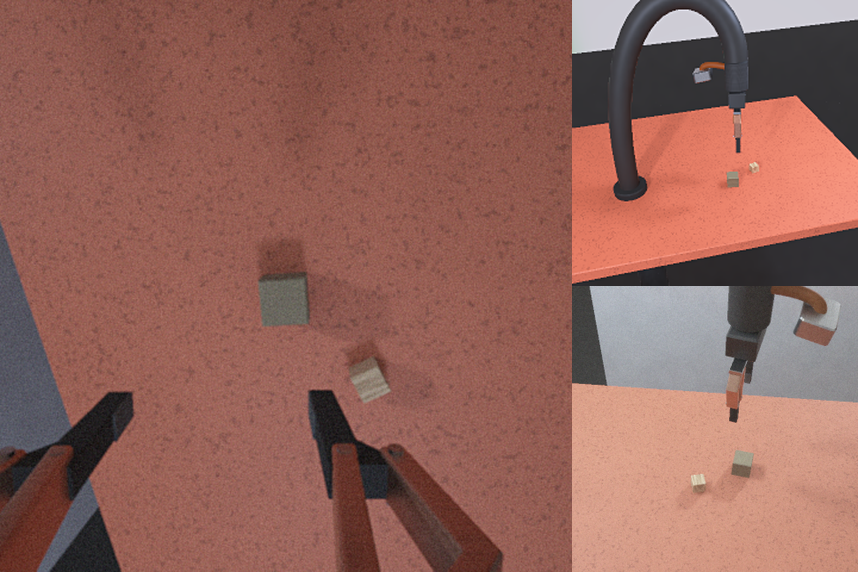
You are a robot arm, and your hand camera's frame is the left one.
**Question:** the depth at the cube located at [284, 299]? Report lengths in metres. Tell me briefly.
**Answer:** The cube located at [284, 299] has a depth from the camera of 0.268 m.

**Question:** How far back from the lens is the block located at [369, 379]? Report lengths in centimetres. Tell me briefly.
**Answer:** The z-distance from the camera to the block located at [369, 379] is 28.4 cm.

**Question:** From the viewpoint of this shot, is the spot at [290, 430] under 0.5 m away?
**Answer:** yes

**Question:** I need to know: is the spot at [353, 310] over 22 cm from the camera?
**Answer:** yes

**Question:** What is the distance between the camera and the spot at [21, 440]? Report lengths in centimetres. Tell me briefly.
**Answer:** Along the camera's viewing axis, the spot at [21, 440] is 64.6 cm out.

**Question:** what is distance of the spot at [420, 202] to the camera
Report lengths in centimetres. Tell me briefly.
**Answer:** The range from the camera to the spot at [420, 202] is 28.2 cm.

